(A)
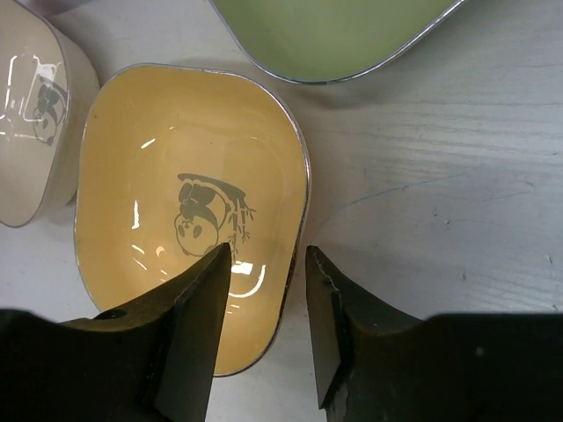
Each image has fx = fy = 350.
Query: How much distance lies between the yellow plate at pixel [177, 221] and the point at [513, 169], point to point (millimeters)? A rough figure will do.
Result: 174 millimeters.
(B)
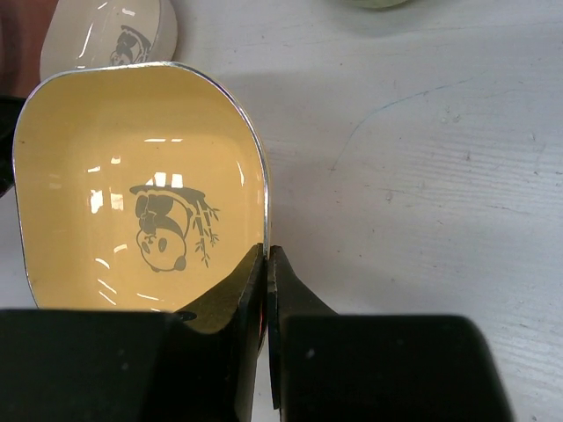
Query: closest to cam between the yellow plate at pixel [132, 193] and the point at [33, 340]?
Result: The point at [33, 340].
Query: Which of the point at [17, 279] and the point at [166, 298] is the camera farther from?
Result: The point at [17, 279].
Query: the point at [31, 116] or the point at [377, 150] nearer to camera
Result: The point at [31, 116].
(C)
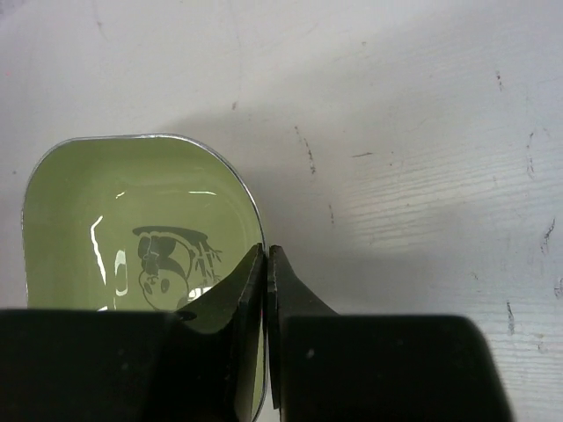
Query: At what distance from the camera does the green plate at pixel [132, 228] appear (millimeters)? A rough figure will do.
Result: 196 millimeters.
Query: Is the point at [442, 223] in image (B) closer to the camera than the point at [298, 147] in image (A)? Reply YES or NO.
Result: NO.
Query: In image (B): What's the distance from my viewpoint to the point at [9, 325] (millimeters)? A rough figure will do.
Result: 33 millimeters.
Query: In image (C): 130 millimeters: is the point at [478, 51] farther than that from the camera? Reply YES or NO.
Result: YES.
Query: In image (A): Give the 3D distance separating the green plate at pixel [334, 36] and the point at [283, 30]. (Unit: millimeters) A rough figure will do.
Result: 25 millimeters.
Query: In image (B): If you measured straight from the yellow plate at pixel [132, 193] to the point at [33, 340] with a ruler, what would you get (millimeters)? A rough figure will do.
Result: 170 millimeters.
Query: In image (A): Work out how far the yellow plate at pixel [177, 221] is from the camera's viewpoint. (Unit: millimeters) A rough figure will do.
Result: 211 millimeters.
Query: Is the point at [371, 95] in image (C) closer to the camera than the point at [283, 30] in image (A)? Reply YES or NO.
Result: NO.
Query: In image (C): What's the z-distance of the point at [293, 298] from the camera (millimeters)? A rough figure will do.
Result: 89 millimeters.
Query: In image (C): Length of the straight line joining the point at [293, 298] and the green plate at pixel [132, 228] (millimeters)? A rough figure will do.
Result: 139 millimeters.
